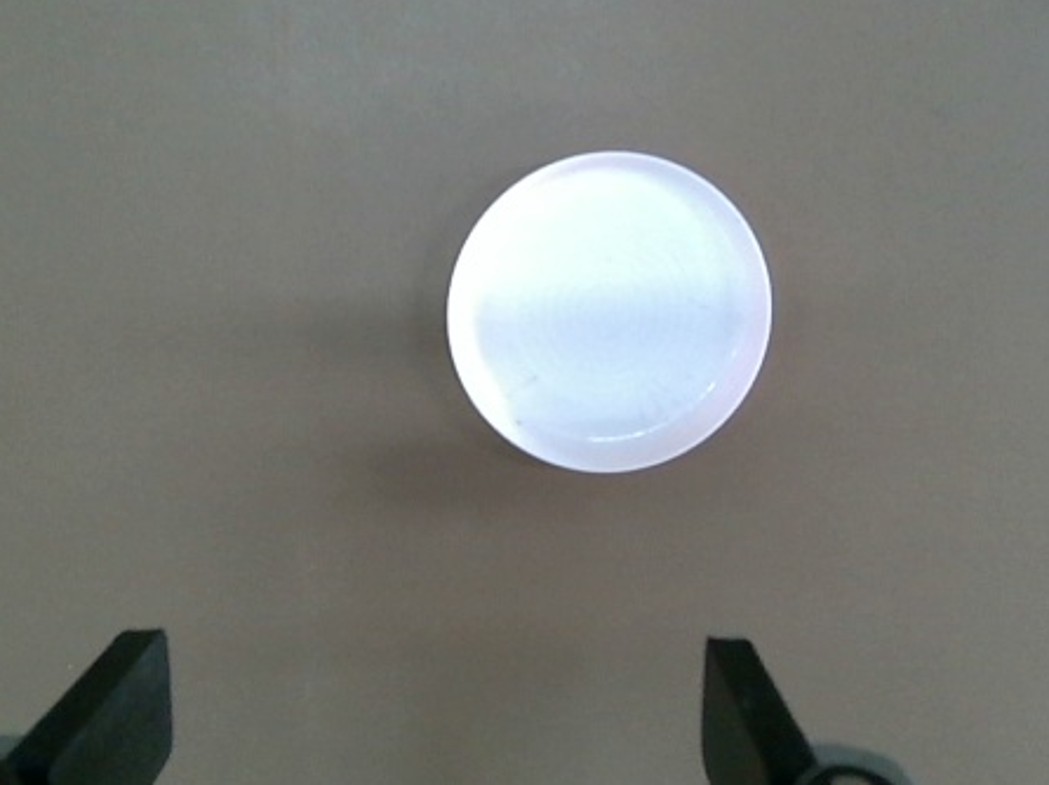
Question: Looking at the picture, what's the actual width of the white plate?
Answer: Maybe 18.4 centimeters.

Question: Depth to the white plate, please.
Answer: It's about 53.1 centimeters away.

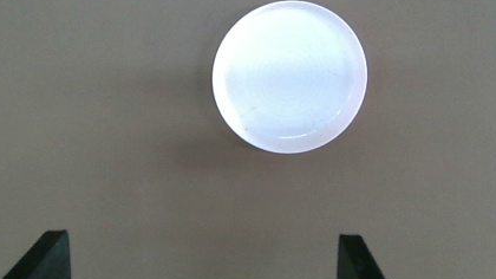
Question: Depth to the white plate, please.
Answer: It's about 56.1 centimeters away.

